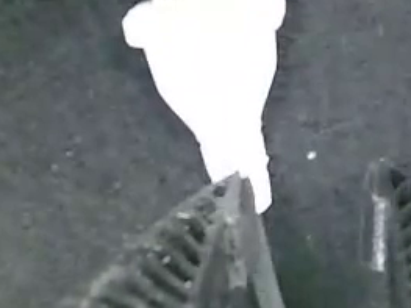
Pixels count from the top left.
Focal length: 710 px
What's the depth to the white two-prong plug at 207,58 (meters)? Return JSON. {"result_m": 0.114}
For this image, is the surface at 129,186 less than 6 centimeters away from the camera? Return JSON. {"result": false}
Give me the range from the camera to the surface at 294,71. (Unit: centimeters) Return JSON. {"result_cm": 12.2}
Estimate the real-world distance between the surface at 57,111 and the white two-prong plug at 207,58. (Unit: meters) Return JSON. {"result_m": 0.028}
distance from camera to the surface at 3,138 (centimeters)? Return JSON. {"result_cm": 12.5}
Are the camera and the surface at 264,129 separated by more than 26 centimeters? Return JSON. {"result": false}
